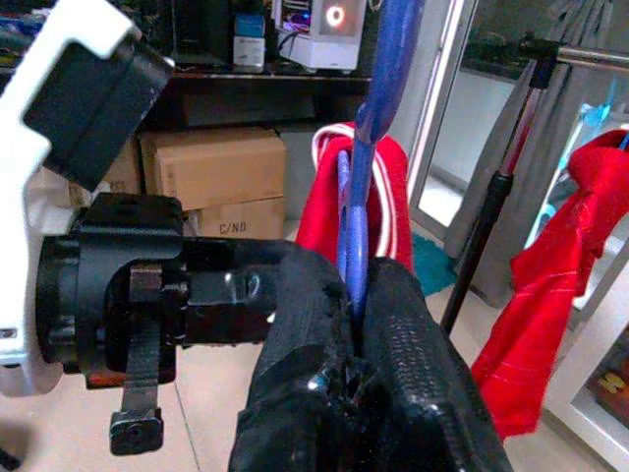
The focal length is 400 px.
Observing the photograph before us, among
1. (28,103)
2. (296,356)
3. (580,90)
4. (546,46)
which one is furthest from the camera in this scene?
(580,90)

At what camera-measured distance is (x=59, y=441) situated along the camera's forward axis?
2.840 feet

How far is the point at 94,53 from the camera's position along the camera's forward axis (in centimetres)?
10.1

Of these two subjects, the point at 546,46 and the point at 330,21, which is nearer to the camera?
the point at 546,46

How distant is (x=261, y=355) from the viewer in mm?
66

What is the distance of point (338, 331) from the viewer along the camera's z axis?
0.214 feet

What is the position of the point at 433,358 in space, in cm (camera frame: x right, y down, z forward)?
(1.9, 2.0, 6.1)

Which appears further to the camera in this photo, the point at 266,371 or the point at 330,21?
the point at 330,21

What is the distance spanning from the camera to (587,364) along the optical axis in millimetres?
909

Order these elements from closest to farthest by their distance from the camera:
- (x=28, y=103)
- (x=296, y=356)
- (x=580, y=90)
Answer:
(x=296, y=356)
(x=28, y=103)
(x=580, y=90)

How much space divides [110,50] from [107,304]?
72mm

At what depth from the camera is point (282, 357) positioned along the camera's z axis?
0.063 m

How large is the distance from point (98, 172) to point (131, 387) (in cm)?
6.8

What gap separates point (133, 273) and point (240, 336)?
0.146 ft

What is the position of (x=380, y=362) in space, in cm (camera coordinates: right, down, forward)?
(1.0, 2.1, 6.2)

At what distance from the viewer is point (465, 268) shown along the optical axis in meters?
0.691

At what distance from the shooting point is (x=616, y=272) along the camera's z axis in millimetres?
960

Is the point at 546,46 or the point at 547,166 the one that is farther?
the point at 547,166

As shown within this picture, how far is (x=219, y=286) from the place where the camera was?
13.8 cm

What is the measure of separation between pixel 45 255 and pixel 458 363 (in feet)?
0.387

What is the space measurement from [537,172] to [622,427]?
25.40 inches

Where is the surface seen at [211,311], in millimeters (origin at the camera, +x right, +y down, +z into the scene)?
(-35, 28, 136)

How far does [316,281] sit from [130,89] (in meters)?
0.077
